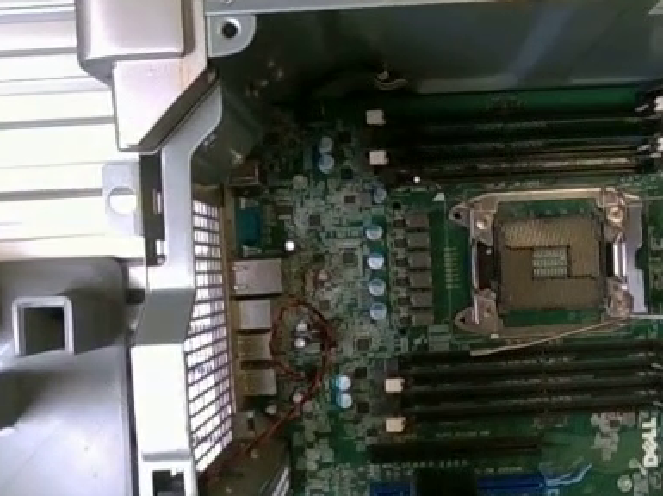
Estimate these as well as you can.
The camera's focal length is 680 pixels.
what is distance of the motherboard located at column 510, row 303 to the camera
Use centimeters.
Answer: 35.4cm
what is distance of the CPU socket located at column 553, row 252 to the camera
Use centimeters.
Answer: 35.5cm
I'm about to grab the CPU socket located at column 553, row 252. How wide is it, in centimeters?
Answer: 8.4cm
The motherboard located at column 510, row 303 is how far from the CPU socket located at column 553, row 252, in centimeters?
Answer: 3.5cm
